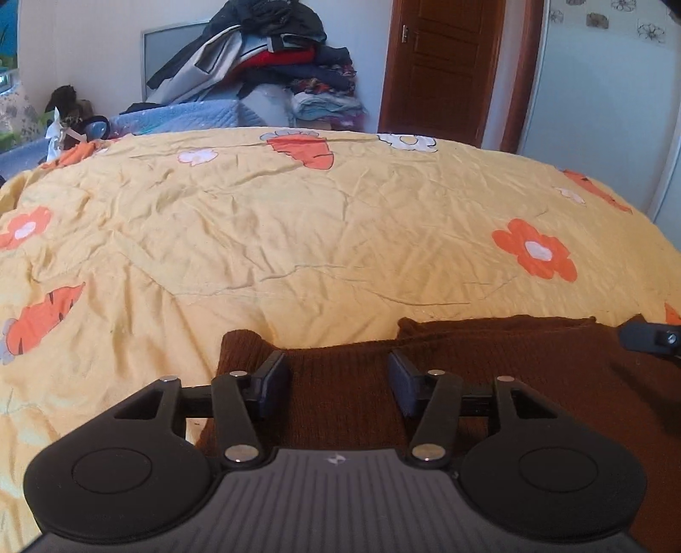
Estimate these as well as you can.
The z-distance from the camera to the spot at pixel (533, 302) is 0.22 m.
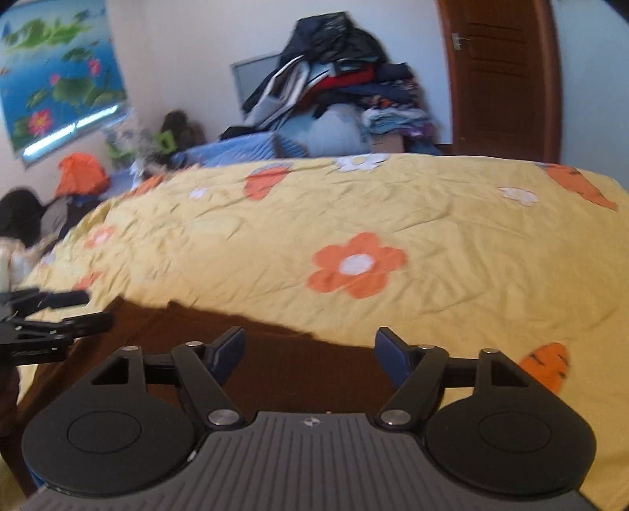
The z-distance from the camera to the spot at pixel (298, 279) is 0.30 m.
